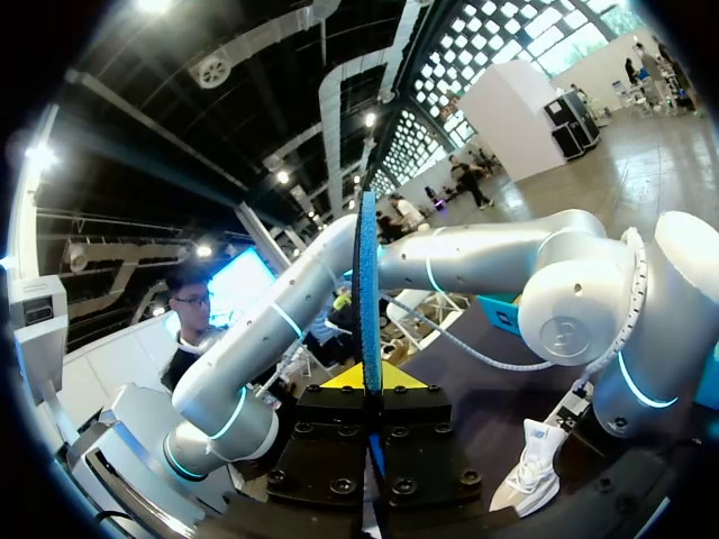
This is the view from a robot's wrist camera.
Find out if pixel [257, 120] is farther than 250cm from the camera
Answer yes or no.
yes
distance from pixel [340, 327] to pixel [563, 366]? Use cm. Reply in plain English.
In the real scene, pixel [340, 327] and pixel [563, 366] are separated by 254cm, point to point.
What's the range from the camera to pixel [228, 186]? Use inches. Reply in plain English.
In camera coordinates, pixel [228, 186] has a depth of 213in.
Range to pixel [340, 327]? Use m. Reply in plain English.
The distance from the camera to pixel [340, 327] is 2.77m.
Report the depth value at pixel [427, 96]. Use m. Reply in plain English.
The camera is separated from pixel [427, 96] by 5.64m.
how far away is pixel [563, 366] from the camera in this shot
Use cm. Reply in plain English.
Measured from the camera, pixel [563, 366] is 42cm away.
